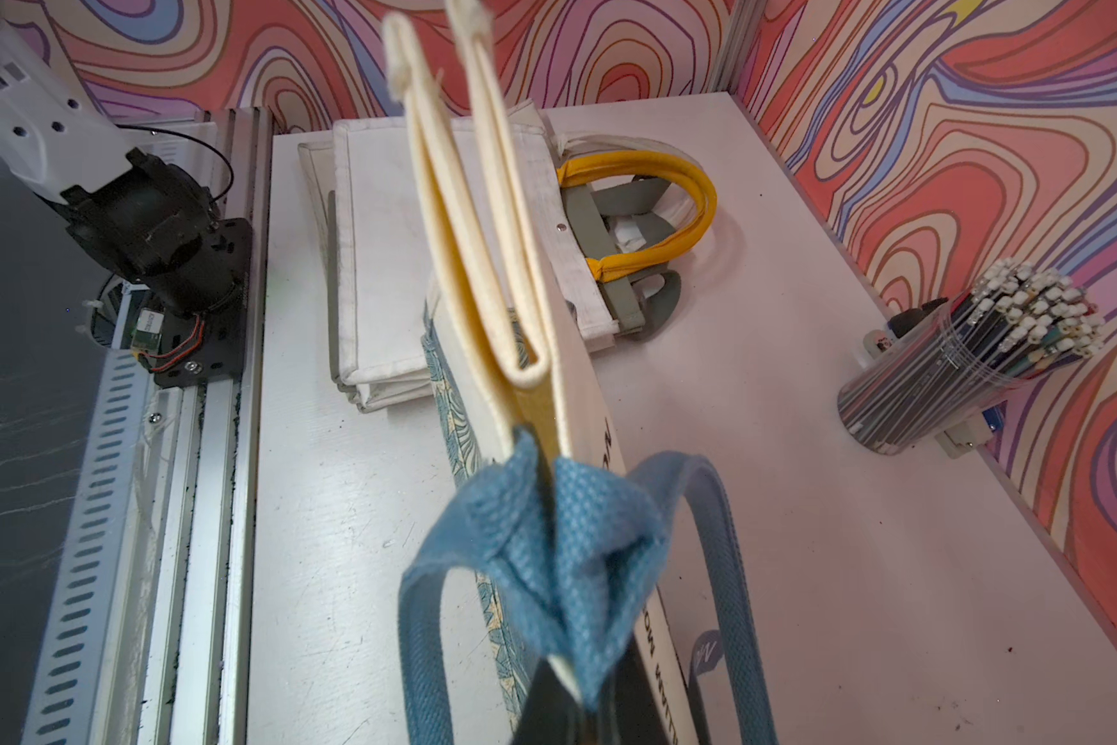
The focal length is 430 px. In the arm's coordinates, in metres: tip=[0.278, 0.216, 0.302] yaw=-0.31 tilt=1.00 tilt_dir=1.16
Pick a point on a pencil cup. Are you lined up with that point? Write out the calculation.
Pencil cup: at (928, 384)
Where the gripper would land, going straight down: (542, 641)
Error right in the image ≈ 0.315 m
Error up in the image ≈ 0.181 m
Image right, in the arm's axes = (cos(yaw), sin(yaw)) = (cos(-0.31), sin(-0.31)) = (0.952, -0.305)
Image up, in the arm's axes = (-sin(yaw), cos(yaw)) = (0.305, 0.952)
Move = error right × image right + error up × image up = 0.315 × (0.952, -0.305) + 0.181 × (0.305, 0.952) = (0.355, 0.076) m
Target = tip + move = (0.278, 0.216) + (0.355, 0.076) = (0.633, 0.292) m
Length of the move = √(0.355² + 0.076²) = 0.363 m
Lined up (within 0.02 m)? 0.363 ≥ 0.02, so no
